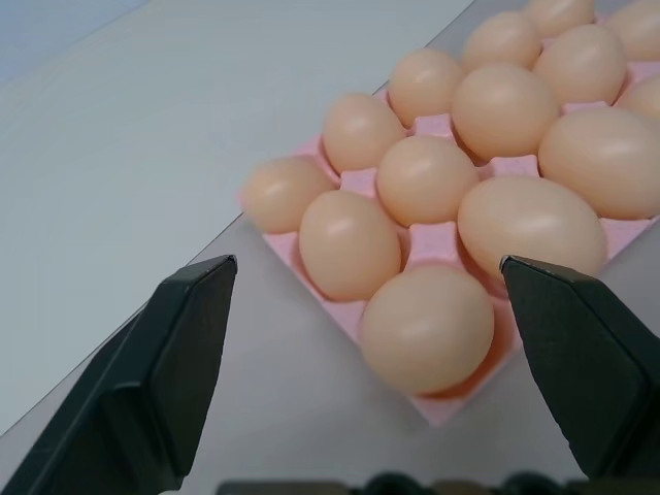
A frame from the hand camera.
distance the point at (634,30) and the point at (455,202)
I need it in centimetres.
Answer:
It's about 13.6cm.
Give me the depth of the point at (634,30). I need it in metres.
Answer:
Somewhere near 0.196m.
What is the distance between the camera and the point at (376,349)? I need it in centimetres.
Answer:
The point at (376,349) sits about 13.3cm away.
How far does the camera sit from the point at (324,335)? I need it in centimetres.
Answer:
The depth is 17.3cm.
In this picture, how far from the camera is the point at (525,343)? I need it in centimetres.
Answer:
I'd say 9.4cm.
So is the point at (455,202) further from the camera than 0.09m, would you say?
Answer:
Yes
